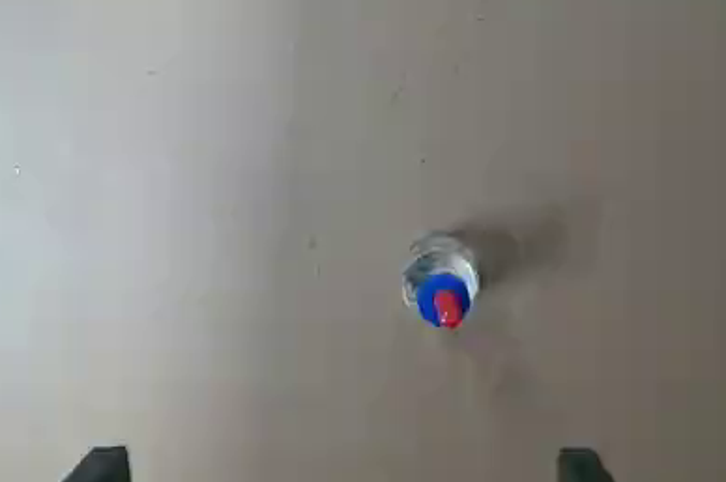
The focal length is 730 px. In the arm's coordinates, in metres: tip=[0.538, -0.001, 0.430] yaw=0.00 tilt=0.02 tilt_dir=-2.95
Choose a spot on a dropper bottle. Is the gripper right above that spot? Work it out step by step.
Dropper bottle: pixel (442, 283)
Where the gripper would land: (392, 207)
Offset right in the image ≈ 0.036 m
Offset up in the image ≈ -0.037 m
Image right, in the arm's axes = (cos(yaw), sin(yaw)) = (cos(0.00), sin(0.00)) = (1.000, 0.000)
Image up, in the arm's axes = (-sin(yaw), cos(yaw)) = (0.000, 1.000)
Move = offset right × image right + offset up × image up = 0.036 × (1.000, 0.000) + (-0.037) × (0.000, 1.000) = (0.036, -0.037) m
Goal = tip + move = (0.538, -0.001) + (0.036, -0.037) = (0.574, -0.038) m
Length of the move = √(0.036² + (-0.037)²) = 0.052 m
Lined up (within 0.02 m)? 0.052 ≥ 0.02, so no
